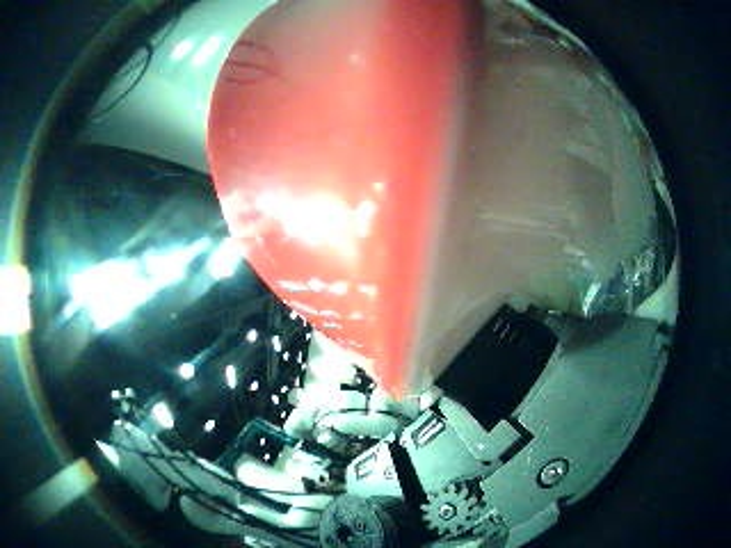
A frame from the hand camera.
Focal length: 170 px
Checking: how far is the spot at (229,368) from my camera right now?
2.81 meters
